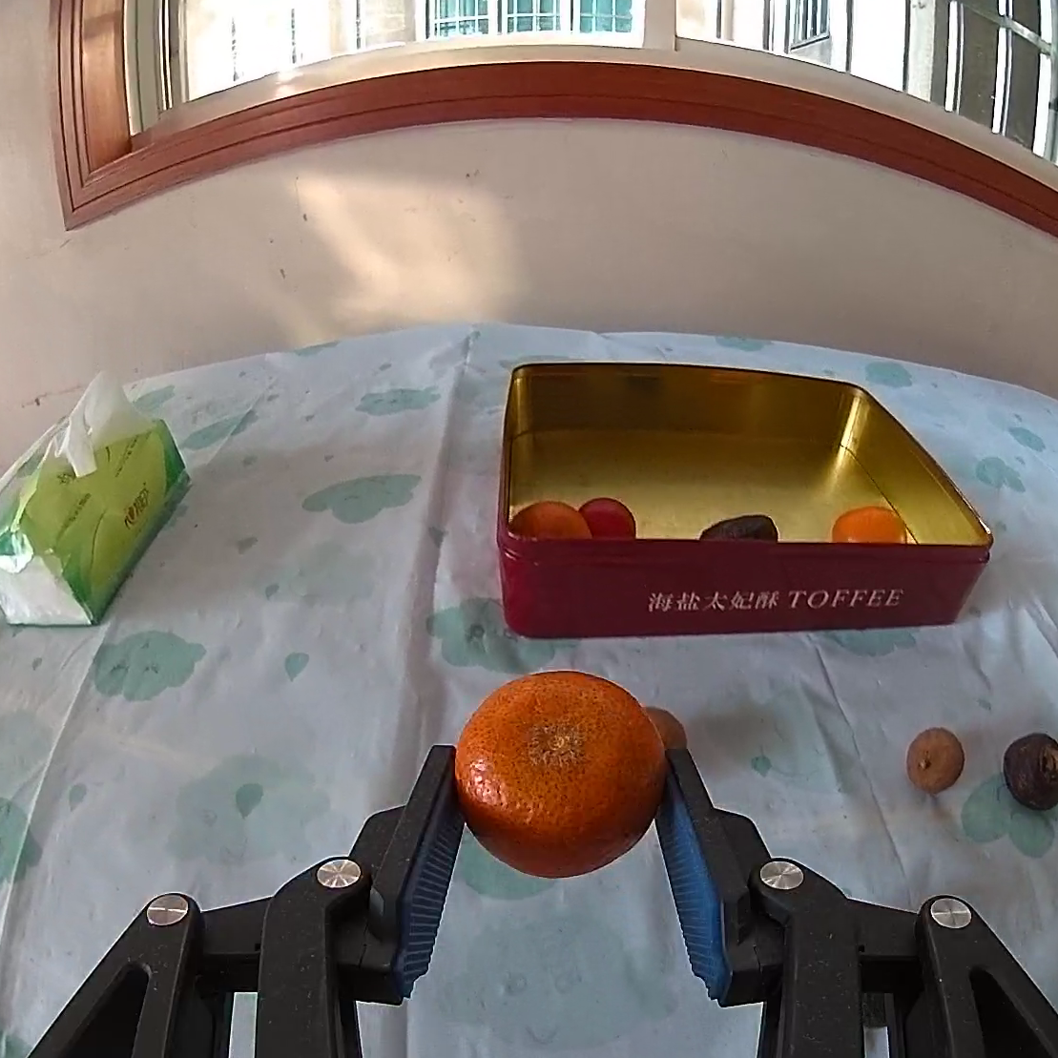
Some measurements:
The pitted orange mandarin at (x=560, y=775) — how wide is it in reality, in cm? Probably around 3.8 cm.
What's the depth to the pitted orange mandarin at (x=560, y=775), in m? It's 0.098 m away.
